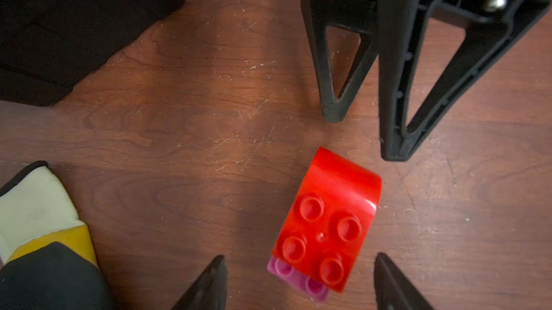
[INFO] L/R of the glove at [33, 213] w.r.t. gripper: left
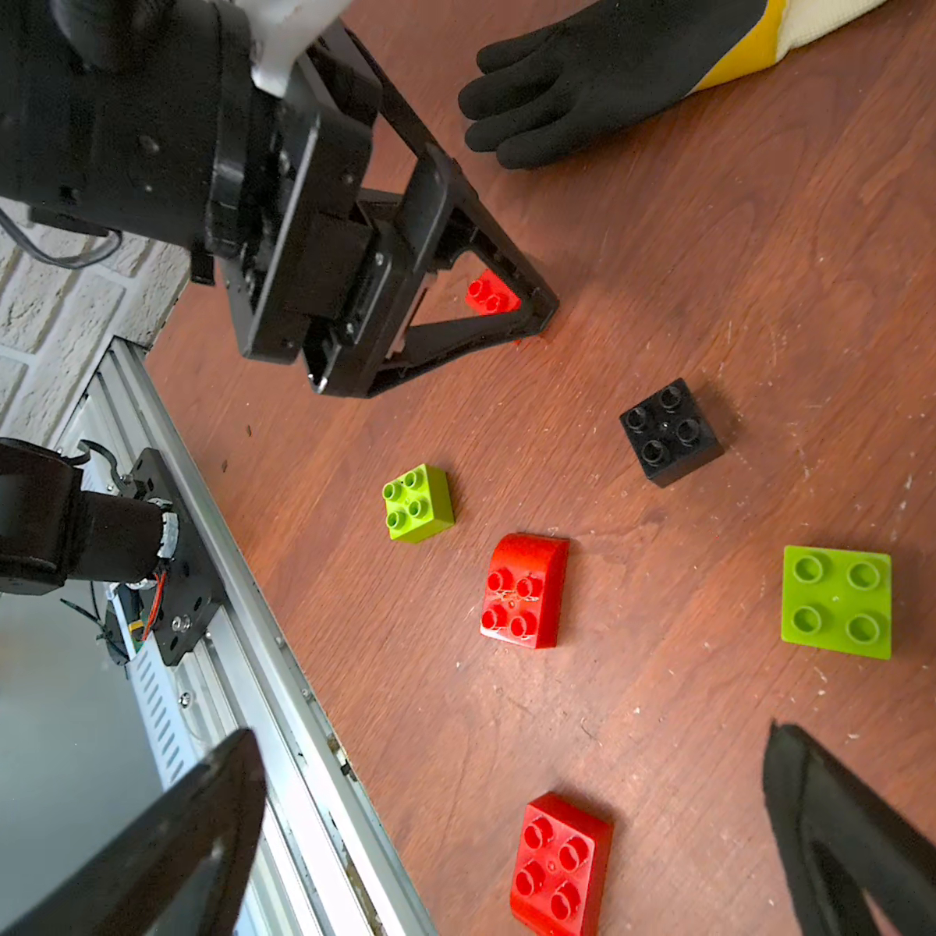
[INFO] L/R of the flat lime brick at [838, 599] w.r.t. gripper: right
